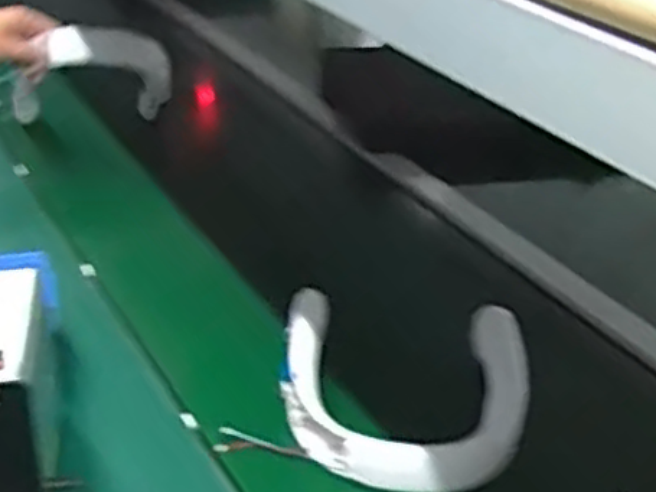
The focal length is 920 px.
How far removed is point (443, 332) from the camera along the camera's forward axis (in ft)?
4.691

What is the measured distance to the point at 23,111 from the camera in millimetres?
1191

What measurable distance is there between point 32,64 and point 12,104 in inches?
3.75

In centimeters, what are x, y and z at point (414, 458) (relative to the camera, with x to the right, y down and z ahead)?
(6.4, 16.0, 72.0)

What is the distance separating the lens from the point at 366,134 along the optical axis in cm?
139.3

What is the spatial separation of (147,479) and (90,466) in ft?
0.147

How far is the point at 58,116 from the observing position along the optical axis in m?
1.232

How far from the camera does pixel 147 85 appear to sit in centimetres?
122.5

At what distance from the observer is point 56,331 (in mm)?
786

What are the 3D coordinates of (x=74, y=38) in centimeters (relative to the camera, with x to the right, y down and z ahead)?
(-31.1, -25.4, 109.7)

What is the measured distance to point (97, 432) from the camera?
74.5 centimetres

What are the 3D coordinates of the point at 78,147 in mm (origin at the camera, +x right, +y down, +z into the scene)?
(-363, -143, 1312)

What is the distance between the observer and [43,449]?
648 millimetres

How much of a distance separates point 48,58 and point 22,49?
37 mm

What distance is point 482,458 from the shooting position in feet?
2.432
